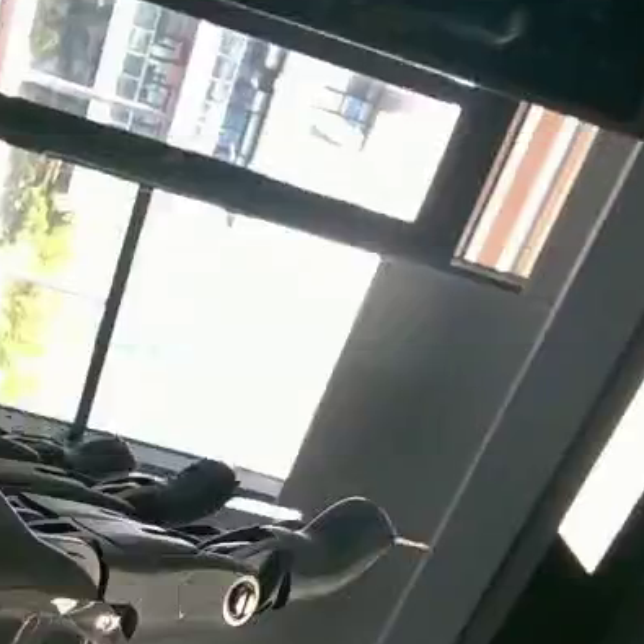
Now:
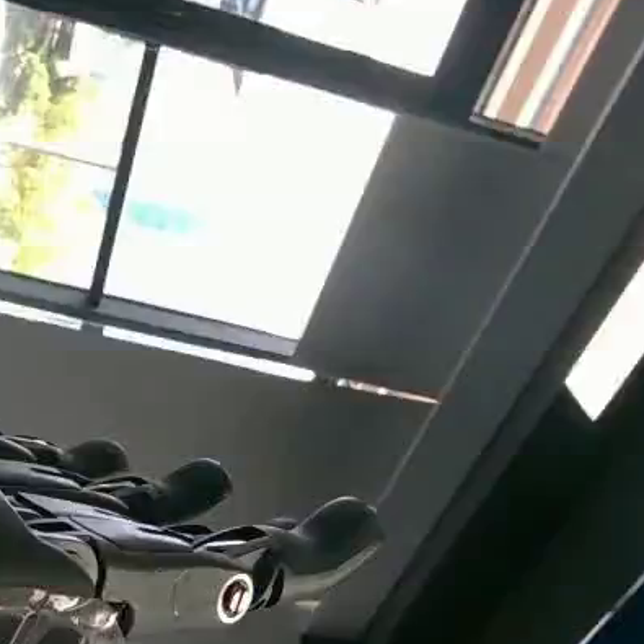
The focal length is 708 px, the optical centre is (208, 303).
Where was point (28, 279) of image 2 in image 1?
[11, 411]
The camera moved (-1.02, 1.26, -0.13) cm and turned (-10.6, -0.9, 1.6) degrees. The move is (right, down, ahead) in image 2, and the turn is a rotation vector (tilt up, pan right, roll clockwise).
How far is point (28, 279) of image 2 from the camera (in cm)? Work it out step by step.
In image 1: (11, 411)
Lens distortion: small
Without the rotation = (11, 411) rotated by (10.6, 0.9, -1.6) degrees = (26, 284)
Shift in y = 284 - 279 = 5 px, too small to triangulate
Depth by eye ≈ 395.1 cm
